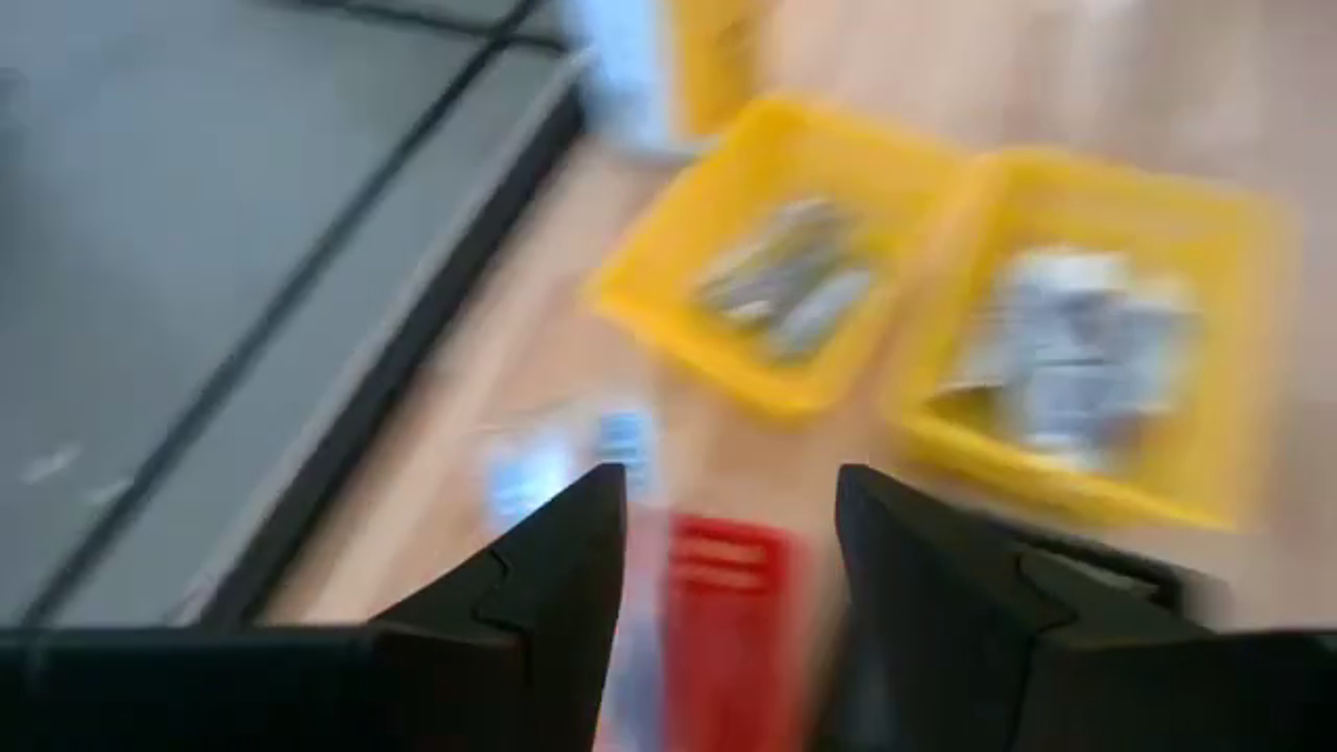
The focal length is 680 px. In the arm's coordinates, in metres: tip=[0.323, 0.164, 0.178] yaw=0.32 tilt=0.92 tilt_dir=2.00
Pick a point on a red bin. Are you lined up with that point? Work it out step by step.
Red bin: at (728, 596)
Going straight down, the gripper lands at: (770, 670)
Offset right in the picture ≈ -0.014 m
Offset up in the picture ≈ 0.026 m
Picture right, in the arm's axes = (cos(yaw), sin(yaw)) = (cos(0.32), sin(0.32)) = (0.949, 0.315)
Picture up, in the arm's axes = (-sin(yaw), cos(yaw)) = (-0.315, 0.949)
Move = offset right · picture right + offset up · picture up = -0.014 · (0.949, 0.315) + 0.026 · (-0.315, 0.949) = (-0.021, 0.020) m
Target = tip + move = (0.323, 0.164) + (-0.021, 0.020) = (0.302, 0.184) m
Length of the move = √((-0.021)² + 0.020²) = 0.029 m
Lined up (within 0.02 m)? 0.029 ≥ 0.02, so no
